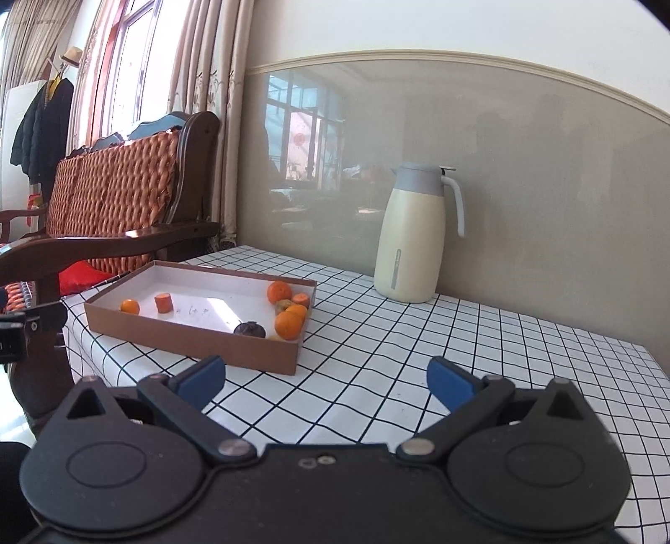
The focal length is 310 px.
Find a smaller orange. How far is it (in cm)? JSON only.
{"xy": [131, 304], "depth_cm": 41.7}
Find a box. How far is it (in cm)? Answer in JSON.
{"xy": [212, 301], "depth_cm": 52.3}
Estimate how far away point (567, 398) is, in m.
0.068
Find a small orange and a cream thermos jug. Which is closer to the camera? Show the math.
Small orange: pixel (287, 324), depth: about 42.6 cm
Cream thermos jug: pixel (415, 218), depth: about 56.0 cm
Comparison: 42.6 < 56.0
Closer to the camera: small orange
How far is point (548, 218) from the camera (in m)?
0.538
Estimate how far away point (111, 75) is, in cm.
138.7
